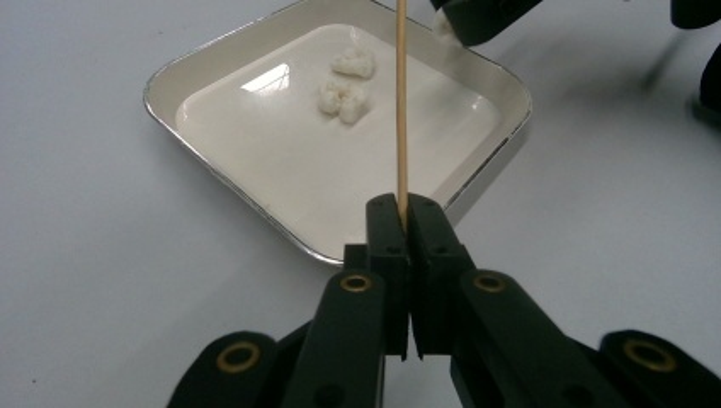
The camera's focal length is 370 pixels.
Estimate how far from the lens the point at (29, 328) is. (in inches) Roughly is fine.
5

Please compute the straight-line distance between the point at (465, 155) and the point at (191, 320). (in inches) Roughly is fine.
6

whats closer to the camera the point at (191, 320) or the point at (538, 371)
point at (538, 371)

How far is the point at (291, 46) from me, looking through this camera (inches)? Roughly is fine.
9

